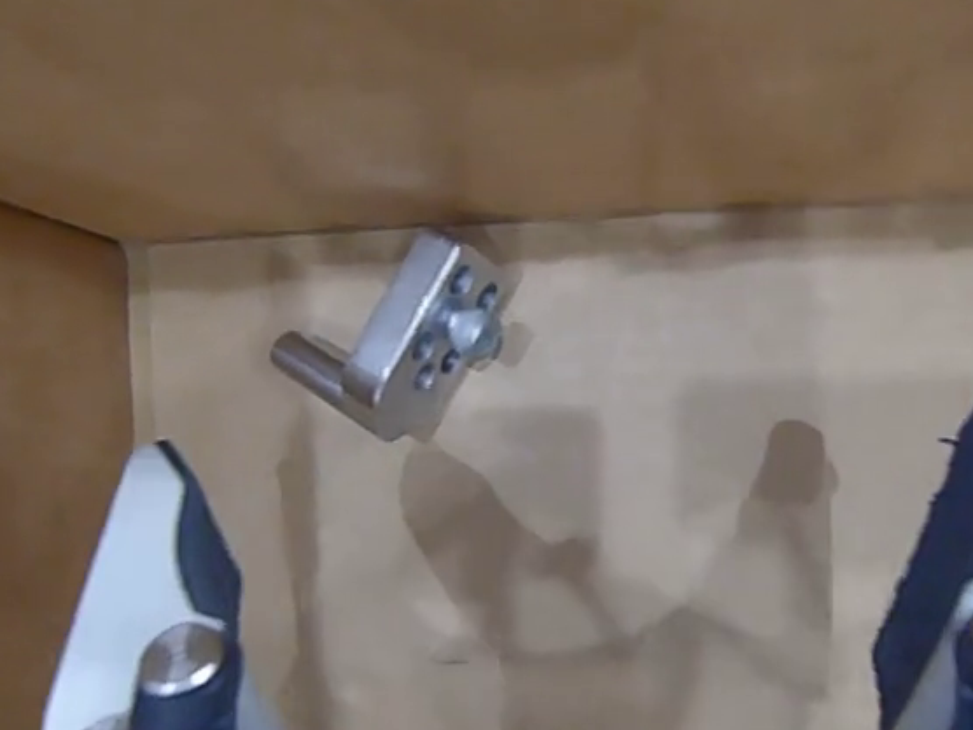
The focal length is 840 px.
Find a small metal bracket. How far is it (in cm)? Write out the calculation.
Location: (438, 324)
Endpoints: (335, 406), (475, 247)
Size in pixels = √((475 − 335)² + (406 − 247)²) = 212 px
True size ≈ 4.2 cm
Depth = focal length × true size ÷ size in pixels = 840 × 4.2 ÷ 212 = 16.6 cm
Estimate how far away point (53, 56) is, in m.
0.092
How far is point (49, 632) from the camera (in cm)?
15.4
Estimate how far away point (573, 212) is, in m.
0.170
